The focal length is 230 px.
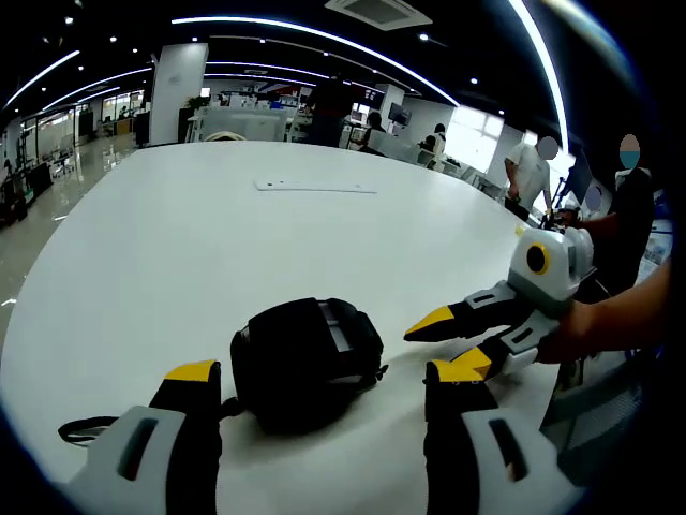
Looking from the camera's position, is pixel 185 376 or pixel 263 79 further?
pixel 263 79

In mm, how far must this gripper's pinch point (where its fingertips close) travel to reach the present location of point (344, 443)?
67

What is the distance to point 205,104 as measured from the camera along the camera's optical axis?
2.192 meters

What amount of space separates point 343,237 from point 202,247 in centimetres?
19.9

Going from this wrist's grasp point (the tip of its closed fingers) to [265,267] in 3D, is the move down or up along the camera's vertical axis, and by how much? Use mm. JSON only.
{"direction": "up", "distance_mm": 53}

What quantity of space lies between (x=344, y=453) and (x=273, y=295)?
6.15 inches

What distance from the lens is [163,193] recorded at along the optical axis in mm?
329

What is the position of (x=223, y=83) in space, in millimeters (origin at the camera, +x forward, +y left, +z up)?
(4285, 3110, 5057)

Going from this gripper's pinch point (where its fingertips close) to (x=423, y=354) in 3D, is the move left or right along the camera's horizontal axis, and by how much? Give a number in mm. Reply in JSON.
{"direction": "right", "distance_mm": 85}

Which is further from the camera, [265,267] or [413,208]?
[413,208]

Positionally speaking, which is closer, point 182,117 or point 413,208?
point 413,208

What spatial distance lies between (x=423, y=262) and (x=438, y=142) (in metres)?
3.914

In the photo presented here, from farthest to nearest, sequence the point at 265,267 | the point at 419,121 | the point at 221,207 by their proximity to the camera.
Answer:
the point at 419,121 > the point at 221,207 > the point at 265,267

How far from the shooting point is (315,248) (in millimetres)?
296

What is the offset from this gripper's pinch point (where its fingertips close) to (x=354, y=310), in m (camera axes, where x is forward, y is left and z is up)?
(0.004, -0.008, 0.032)

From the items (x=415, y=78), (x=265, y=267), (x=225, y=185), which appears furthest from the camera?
(x=415, y=78)

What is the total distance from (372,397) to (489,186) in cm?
572.5

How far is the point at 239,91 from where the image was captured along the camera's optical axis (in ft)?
14.730

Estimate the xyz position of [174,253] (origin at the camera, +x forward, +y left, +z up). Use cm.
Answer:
(22.1, 19.0, 1.0)

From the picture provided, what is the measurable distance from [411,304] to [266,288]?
0.164 m

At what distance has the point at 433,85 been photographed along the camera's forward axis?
12.866 feet

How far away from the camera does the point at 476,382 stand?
72mm

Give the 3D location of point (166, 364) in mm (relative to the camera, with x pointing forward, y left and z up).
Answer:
(126, 130, -79)

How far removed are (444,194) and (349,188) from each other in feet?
1.664

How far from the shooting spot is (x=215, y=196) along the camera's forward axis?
0.354 meters

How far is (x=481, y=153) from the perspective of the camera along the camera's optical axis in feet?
14.295

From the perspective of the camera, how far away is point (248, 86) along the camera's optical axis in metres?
4.554
